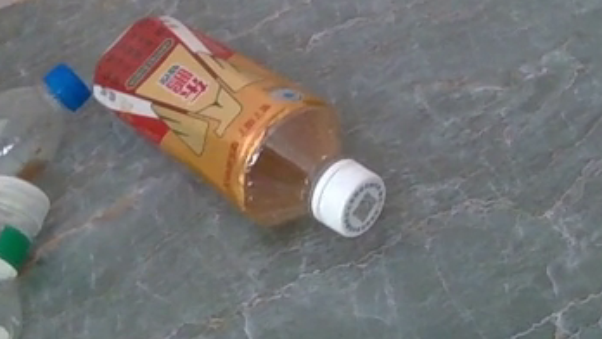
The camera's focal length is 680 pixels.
Question: Which way in the image would the orange-labelled bottle at (255,132) need to slide to cover the Pepsi bottle at (7,132), right or left?
Answer: left

Question: If the image were flipped left-to-right, on which side of the orange-labelled bottle at (255,132) would the Pepsi bottle at (7,132) be, left or right?
Answer: right

